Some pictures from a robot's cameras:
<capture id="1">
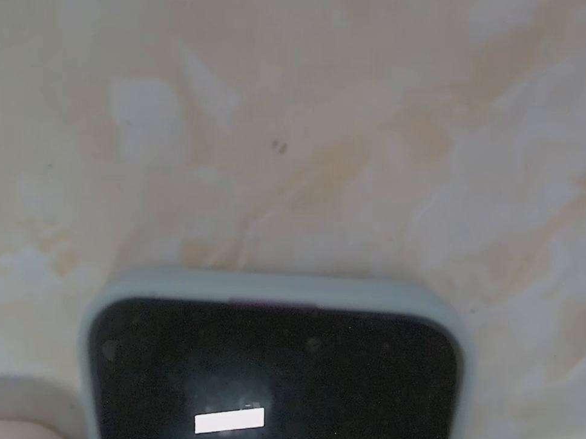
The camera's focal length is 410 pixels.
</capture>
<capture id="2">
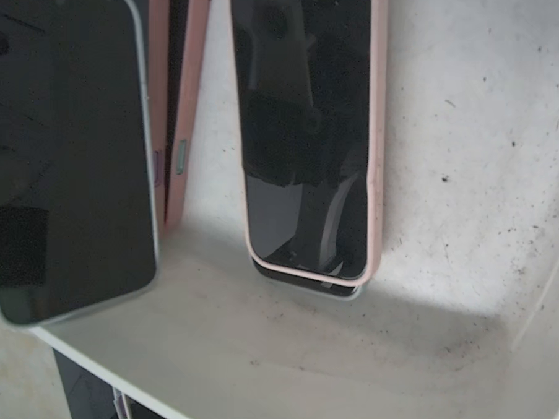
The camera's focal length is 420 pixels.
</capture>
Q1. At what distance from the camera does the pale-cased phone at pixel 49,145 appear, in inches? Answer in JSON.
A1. {"result_in": 8.4}

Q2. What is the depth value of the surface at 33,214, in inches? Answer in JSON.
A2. {"result_in": 8.6}

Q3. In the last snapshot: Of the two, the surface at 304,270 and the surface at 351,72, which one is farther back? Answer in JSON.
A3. {"result": "surface at 304,270"}

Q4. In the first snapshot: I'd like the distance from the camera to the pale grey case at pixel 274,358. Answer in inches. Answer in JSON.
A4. {"result_in": 2.9}

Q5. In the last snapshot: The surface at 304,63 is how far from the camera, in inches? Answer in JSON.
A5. {"result_in": 7.4}

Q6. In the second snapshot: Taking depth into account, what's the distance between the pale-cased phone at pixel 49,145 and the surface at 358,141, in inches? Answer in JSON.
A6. {"result_in": 5.1}

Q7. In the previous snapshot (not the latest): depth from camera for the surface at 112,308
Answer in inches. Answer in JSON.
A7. {"result_in": 2.8}

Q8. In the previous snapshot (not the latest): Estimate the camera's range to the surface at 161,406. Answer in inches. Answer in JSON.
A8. {"result_in": 3.0}

